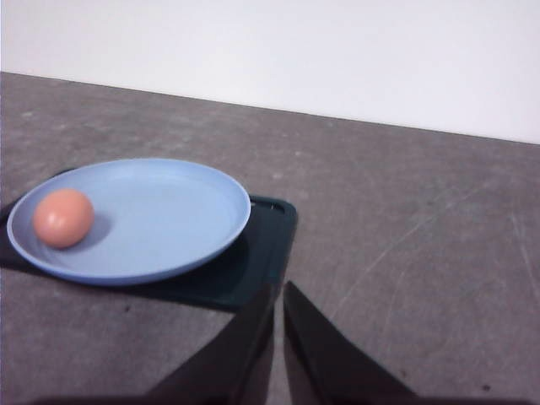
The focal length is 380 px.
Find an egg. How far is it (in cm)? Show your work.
Location: (62, 219)
Endpoints: (41, 240), (85, 196)
Span in pixels = √((85 − 41)² + (240 − 196)²) = 62 px
True span ≈ 4.8 cm
Distance from the camera = focal length × true span ÷ span in pixels = 380 × 4.8 ÷ 62 = 29.4 cm
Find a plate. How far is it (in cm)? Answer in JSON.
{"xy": [170, 214], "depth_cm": 37.0}
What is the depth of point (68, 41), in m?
0.728
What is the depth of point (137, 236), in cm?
33.8
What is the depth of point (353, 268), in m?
0.340
